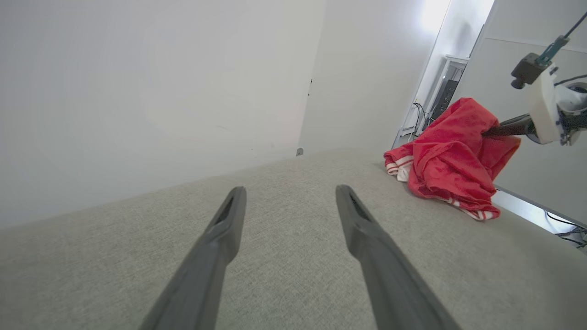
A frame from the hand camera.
Q: how about point <319, 146>, is it farther than 450 mm from the camera
(Y/N)
A: Y
Q: Out of point <65, 61> and point <100, 242>, which is closer in?
A: Point <100, 242>
Q: Which is nearest the camera out of point <110, 216> and point <149, 59>?
A: Point <110, 216>
Q: Quick one: depth of point <323, 200>, in mm?
A: 291 mm
Q: Looking at this photo, what's the depth of point <153, 266>, in mm?
A: 165 mm
Q: What is the direct line distance between point <110, 216> and point <100, 242>, in mm?
A: 38 mm
